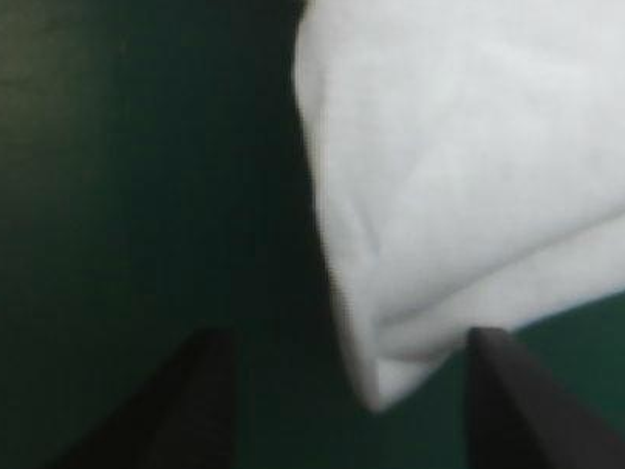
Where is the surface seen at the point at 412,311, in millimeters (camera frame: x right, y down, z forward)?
(16, 13, 126)

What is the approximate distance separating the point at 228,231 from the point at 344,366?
0.034 metres

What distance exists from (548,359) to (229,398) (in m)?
0.063

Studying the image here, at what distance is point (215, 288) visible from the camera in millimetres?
141

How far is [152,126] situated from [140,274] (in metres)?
0.028

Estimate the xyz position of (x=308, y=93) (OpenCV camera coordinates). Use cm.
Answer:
(-0.1, -2.0, 10.8)

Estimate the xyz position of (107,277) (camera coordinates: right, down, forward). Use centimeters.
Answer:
(-3.7, 0.8, 14.1)

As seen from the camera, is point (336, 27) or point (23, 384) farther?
point (23, 384)

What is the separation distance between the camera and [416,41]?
10.8 centimetres

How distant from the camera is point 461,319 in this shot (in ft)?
0.428

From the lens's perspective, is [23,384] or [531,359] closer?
[531,359]

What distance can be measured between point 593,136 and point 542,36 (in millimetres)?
18

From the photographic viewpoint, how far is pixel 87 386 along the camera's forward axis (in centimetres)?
15.0

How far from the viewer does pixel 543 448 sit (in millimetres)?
83

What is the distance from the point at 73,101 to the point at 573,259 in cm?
8.8

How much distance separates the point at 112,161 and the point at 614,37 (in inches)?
3.29

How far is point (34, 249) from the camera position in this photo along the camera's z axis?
0.139 m

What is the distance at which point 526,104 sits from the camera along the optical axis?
0.370ft

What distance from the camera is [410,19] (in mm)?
107

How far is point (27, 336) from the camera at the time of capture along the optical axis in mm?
147
